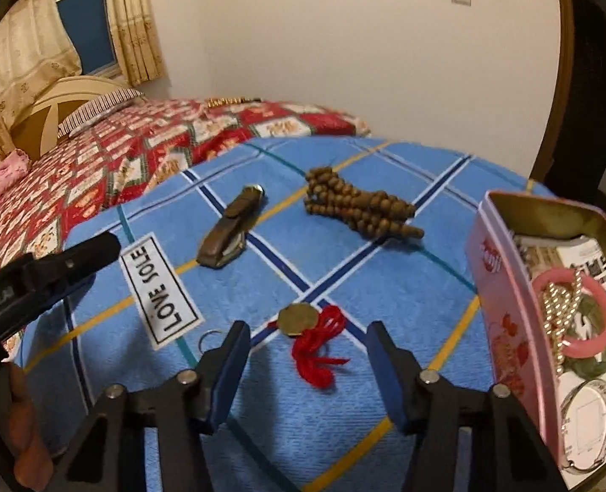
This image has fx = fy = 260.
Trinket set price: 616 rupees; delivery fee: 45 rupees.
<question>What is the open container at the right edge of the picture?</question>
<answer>It is a pink tin box holding beads and other small items.</answer>
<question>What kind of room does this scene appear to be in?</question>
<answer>It appears to be a bedroom, with a bed in the background.</answer>
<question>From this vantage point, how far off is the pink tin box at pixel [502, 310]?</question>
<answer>I'd estimate 10.6 cm.</answer>
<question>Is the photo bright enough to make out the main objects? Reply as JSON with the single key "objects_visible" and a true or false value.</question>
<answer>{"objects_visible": true}</answer>
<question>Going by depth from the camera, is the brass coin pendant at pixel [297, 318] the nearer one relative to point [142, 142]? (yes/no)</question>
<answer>Yes.</answer>
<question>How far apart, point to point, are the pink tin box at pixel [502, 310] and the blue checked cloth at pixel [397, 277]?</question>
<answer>Around 7.0 cm.</answer>
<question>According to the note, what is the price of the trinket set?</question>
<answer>616 rupees</answer>
